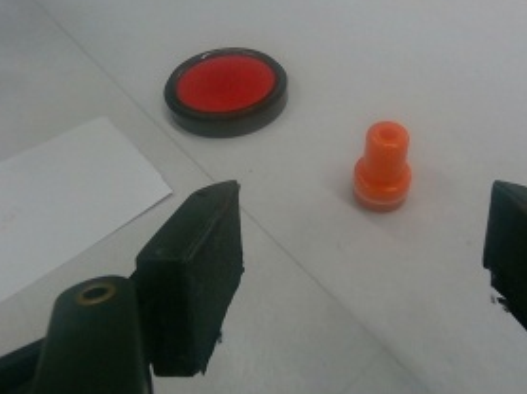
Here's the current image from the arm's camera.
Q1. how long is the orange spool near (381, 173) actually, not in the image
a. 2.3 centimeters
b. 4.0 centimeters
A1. b

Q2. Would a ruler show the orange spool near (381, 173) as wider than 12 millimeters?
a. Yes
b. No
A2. a

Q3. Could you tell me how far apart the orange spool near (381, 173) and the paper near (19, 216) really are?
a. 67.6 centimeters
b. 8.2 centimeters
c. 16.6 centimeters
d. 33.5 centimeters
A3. c

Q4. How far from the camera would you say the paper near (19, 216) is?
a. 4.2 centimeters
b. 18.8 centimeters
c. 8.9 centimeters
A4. b

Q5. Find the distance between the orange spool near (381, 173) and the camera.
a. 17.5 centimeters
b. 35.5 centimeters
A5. a

